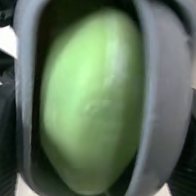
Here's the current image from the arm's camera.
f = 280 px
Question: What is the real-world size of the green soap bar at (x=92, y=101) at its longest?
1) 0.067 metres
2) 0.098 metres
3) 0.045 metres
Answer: 3

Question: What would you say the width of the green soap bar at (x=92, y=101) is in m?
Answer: 0.023 metres.

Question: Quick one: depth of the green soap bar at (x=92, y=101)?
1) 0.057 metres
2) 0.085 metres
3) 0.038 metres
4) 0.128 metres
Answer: 1

